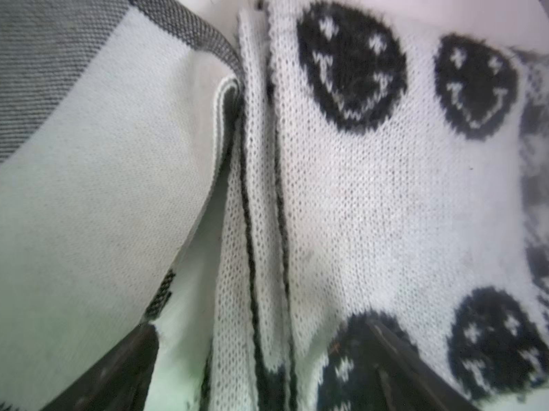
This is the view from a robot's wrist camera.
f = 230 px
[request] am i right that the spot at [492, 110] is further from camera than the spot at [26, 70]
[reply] Yes
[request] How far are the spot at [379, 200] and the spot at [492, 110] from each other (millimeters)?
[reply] A straight line from the spot at [379, 200] to the spot at [492, 110] would be 95 mm long.
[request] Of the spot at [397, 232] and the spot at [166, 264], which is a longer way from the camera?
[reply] In terms of distance to the camera, between the spot at [397, 232] and the spot at [166, 264] the larger belongs to the spot at [397, 232].
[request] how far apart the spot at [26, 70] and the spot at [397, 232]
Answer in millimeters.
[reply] Measured in 3D, the distance from the spot at [26, 70] to the spot at [397, 232] is 181 mm.
